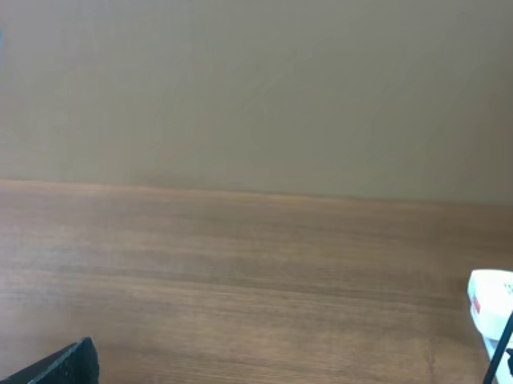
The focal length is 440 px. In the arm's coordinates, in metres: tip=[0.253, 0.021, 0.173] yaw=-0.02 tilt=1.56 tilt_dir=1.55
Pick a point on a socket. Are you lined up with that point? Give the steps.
Socket: pixel (509, 297)
Spot straight below the gripper: below the image
Gap right in the image ≈ 0.158 m
Gap up in the image ≈ 0.201 m
Image right, in the arm's axes = (cos(yaw), sin(yaw)) = (cos(-0.02), sin(-0.02)) = (1.000, -0.020)
Image up, in the arm's axes = (-sin(yaw), cos(yaw)) = (0.020, 1.000)
Move = gap right * image right + gap up * image up = 0.158 * (1.000, -0.020) + 0.201 * (0.020, 1.000) = (0.162, 0.198) m
Target = tip + move = (0.253, 0.021) + (0.162, 0.198) = (0.415, 0.219) m
Distance to move = sqrt(0.162^2 + 0.198^2) = 0.256 m
Lined up (within 0.02 m)? 0.256 >= 0.02, so no
